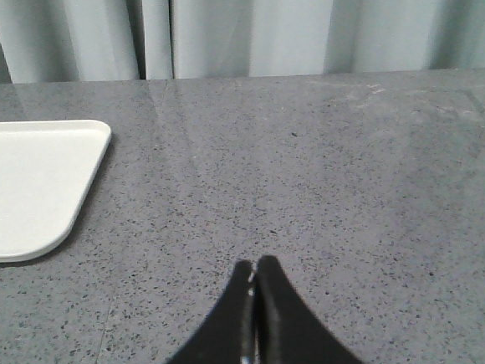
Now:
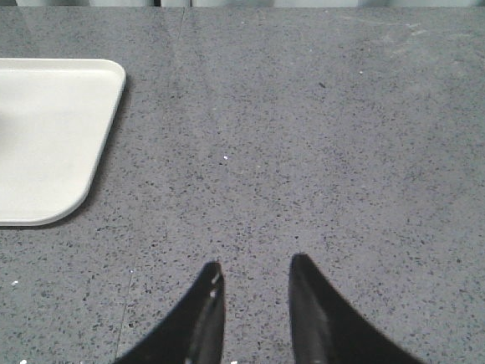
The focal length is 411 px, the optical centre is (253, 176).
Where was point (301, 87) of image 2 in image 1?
[275, 136]
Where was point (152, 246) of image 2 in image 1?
[132, 276]
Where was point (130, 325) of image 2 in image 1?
[108, 349]
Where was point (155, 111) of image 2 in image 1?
[138, 161]
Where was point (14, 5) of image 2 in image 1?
[9, 82]
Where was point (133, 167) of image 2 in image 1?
[115, 208]
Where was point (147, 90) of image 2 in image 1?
[131, 145]
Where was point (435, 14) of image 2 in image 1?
[392, 77]
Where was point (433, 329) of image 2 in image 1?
[411, 336]
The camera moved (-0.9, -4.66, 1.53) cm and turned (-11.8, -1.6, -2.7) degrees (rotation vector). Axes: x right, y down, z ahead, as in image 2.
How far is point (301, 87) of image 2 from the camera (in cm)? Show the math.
In image 1: (275, 136)
Lens distortion: small
Corrected for the turn = (275, 136) rotated by (11.8, 1.6, 2.7) degrees = (292, 49)
Disparity in y = 49 - 87 = -38 px
Pixels from centre = 49 - 176 = -127 px
Depth = (focal length * move down - pixels from centre * move ahead) / disparity = (411 * (-4.66) - (-127) * 1.53) / (-38) = (-1915.26 - (-194.31)) / (-38) = -1720.95 / (-38) = 45.3 cm
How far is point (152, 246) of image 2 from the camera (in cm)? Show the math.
In image 1: (132, 276)
Lens distortion: small
Corrected for the turn = (132, 276) rotated by (11.8, 1.6, 2.7) degrees = (145, 184)
Disparity in y = 184 - 246 = -62 px
Pixels from centre = 184 - 176 = 8 px
Depth = (focal length * move down - pixels from centre * move ahead) / disparity = (411 * (-4.66) - 8 * 1.53) / (-62) = (-1915.26 - 12.24) / (-62) = -1927.5 / (-62) = 31.1 cm
